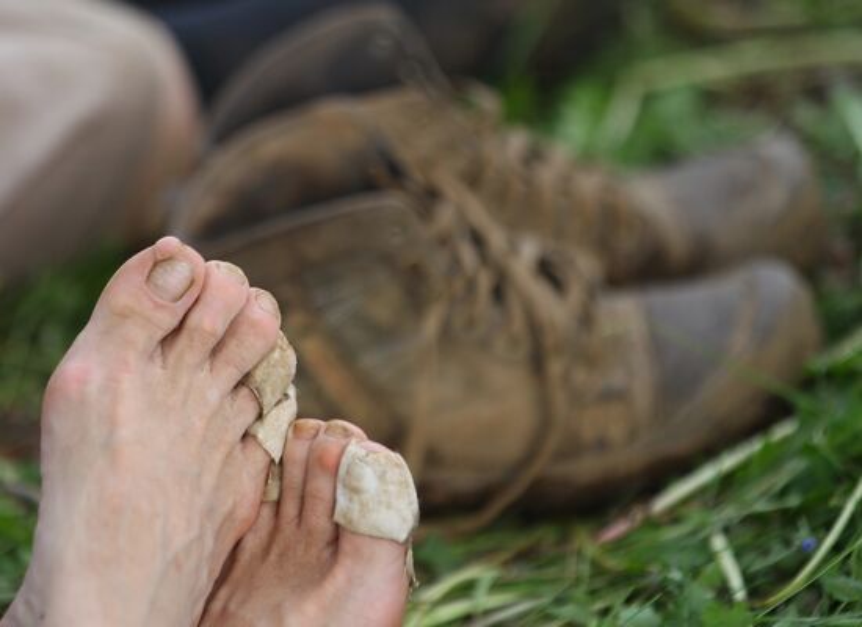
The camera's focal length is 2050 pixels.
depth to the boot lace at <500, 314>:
89 cm
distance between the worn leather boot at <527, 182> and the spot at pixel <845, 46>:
31 cm
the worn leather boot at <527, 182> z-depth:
99 cm
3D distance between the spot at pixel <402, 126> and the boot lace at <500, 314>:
10 cm
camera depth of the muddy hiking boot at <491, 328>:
88 cm
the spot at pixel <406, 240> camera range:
84 cm
